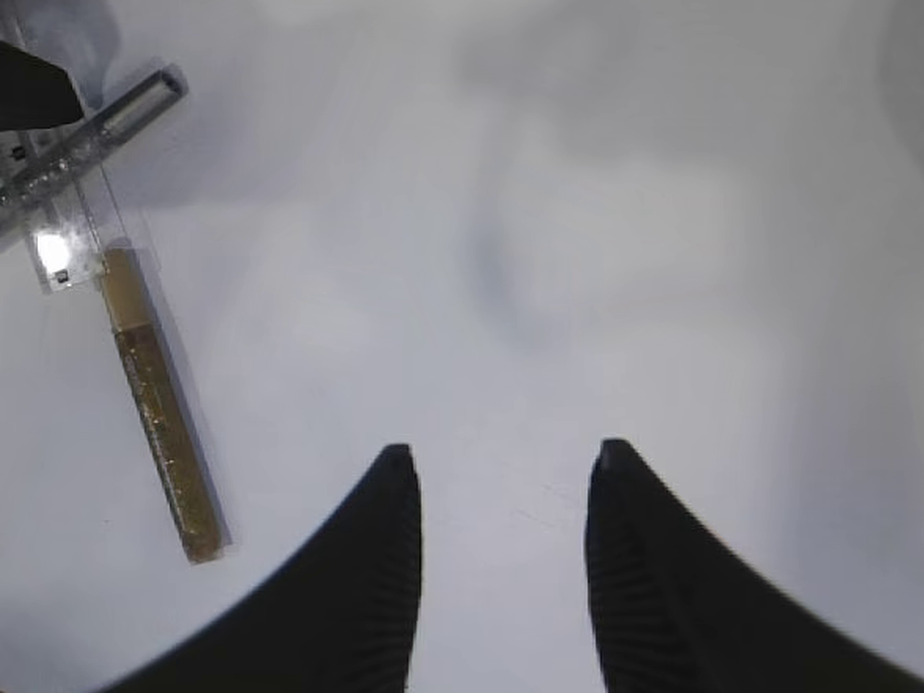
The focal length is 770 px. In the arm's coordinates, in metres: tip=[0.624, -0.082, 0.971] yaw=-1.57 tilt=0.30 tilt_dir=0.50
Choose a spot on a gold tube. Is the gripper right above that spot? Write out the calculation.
Gold tube: at (137, 343)
Spot straight below the gripper: (558, 294)
Error right in the picture: about -0.164 m
Error up in the picture: about -0.020 m
Picture right, in the arm's axes = (cos(yaw), sin(yaw)) = (cos(-1.57), sin(-1.57)) = (0.001, -1.000)
Picture up, in the arm's axes = (-sin(yaw), cos(yaw)) = (1.000, 0.001)
Move = error right * picture right + error up * picture up = -0.164 * (0.001, -1.000) + (-0.020) * (1.000, 0.001) = (-0.020, 0.164) m
New position = tip + move = (0.624, -0.082) + (-0.020, 0.164) = (0.604, 0.082) m
Distance to move = sqrt((-0.020)^2 + 0.164^2) = 0.165 m
Lined up (within 0.02 m)? 0.165 >= 0.02, so no
